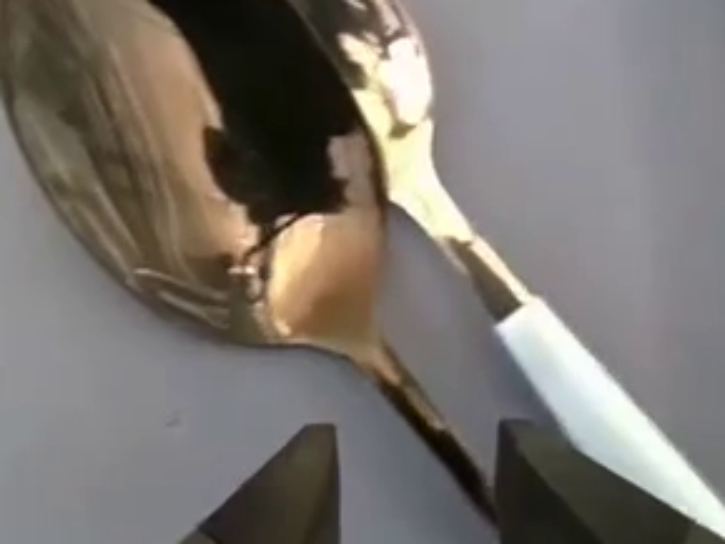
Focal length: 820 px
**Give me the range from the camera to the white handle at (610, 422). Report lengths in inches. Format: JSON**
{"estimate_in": 4.4}

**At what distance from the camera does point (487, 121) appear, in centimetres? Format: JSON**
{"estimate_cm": 12.6}

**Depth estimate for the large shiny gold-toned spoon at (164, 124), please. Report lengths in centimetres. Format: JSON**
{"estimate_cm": 10.0}

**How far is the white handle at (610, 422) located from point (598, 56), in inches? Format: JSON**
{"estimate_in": 2.2}

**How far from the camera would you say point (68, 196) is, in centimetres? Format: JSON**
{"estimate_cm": 10.4}

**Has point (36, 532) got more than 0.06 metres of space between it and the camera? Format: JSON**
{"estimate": true}

